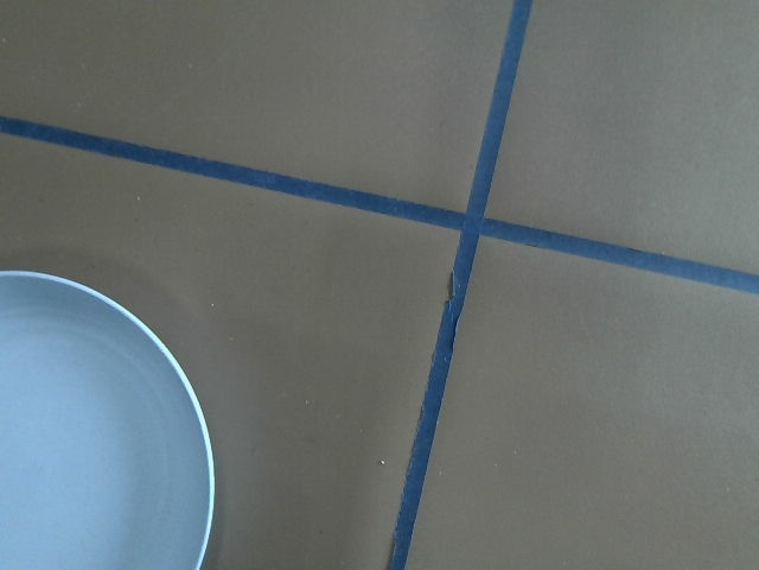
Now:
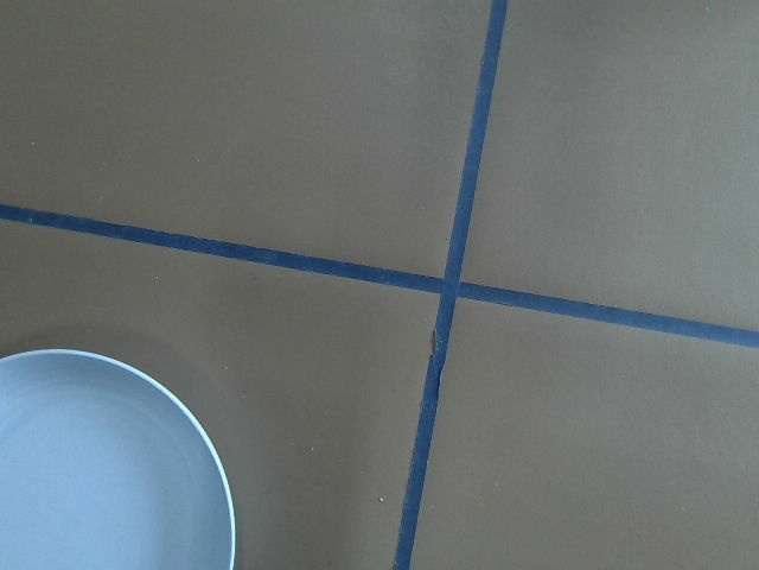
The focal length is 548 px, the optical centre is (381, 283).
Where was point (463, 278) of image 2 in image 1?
[488, 214]
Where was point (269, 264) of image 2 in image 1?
[266, 188]
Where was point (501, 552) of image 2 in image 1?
[516, 528]
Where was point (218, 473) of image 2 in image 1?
[198, 423]
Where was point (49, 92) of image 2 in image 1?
out of view
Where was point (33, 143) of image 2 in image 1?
[5, 40]
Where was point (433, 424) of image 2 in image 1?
[446, 379]
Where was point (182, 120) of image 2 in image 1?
[173, 19]
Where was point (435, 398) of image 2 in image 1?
[450, 350]
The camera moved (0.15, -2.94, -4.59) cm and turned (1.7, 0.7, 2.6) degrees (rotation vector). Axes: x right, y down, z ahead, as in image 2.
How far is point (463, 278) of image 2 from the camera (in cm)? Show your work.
In image 1: (488, 214)
Lens distortion: small
Corrected for the turn = (488, 214) rotated by (-1.7, -0.7, -2.6) degrees = (478, 226)
Parallax in y = 226 - 278 = -52 px
Pixels from centre = 226 - 283 = -57 px
Depth = (focal length * move down - pixels from centre * move ahead) / parallax = (548 * (-2.94) - (-57) * (-4.59)) / (-52) = (-1611.12 - 261.63) / (-52) = -1872.75 / (-52) = 36.0 cm
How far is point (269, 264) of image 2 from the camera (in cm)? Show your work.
In image 1: (266, 188)
Lens distortion: small
Corrected for the turn = (266, 188) rotated by (-1.7, -0.7, -2.6) degrees = (256, 210)
Parallax in y = 210 - 264 = -54 px
Pixels from centre = 210 - 283 = -73 px
Depth = (focal length * move down - pixels from centre * move ahead) / parallax = (548 * (-2.94) - (-73) * (-4.59)) / (-54) = (-1611.12 - 335.07) / (-54) = -1946.19 / (-54) = 36.0 cm
